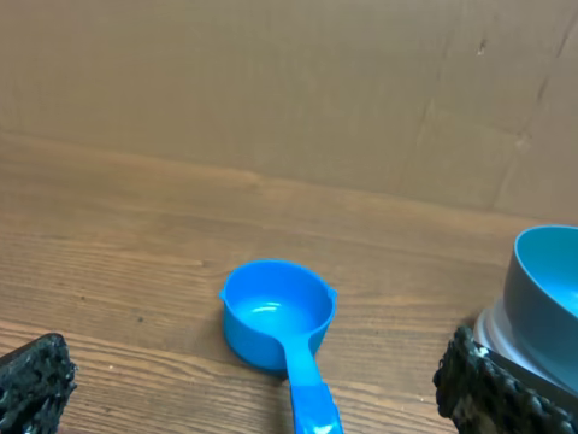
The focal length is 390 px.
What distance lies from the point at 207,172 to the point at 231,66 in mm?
158

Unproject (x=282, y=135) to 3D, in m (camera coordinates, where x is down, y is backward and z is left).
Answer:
(-0.124, -0.600, 0.011)

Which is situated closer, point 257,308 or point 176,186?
point 257,308

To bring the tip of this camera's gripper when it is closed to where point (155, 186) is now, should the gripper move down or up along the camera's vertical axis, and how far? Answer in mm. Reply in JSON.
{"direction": "up", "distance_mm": 76}

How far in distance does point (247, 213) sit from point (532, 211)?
459mm

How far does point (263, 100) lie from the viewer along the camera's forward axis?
1.892 feet

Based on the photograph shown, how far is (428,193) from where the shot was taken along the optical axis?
2.077 ft

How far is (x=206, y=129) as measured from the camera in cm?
60.0

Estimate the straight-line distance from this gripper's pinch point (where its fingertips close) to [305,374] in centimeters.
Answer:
16.2

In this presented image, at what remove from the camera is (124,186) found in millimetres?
515

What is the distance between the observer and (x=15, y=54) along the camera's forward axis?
1.836ft

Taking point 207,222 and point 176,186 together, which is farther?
point 176,186

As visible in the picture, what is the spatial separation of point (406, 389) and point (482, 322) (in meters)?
0.10

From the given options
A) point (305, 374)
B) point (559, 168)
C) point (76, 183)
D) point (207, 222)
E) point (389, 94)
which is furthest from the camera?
point (559, 168)

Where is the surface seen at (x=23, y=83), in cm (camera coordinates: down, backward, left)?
(-20.8, -57.9, 41.4)

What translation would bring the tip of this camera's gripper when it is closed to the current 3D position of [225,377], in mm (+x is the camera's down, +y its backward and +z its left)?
(84, -189, 39)

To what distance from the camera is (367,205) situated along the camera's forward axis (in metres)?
0.58

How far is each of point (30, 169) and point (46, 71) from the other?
163 millimetres

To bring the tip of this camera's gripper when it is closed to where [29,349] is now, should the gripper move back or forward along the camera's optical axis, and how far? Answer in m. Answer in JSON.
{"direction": "back", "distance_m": 0.017}

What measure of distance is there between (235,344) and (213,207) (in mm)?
246

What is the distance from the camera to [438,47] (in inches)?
21.05

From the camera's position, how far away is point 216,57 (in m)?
0.55

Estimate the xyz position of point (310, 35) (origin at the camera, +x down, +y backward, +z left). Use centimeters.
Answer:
(-24.6, -53.3, -2.8)

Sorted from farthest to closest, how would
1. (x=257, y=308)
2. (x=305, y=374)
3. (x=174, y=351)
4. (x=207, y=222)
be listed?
(x=207, y=222), (x=257, y=308), (x=174, y=351), (x=305, y=374)

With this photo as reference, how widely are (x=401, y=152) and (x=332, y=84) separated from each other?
147 mm

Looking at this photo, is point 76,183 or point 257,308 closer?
point 257,308

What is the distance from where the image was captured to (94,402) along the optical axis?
9.80 inches
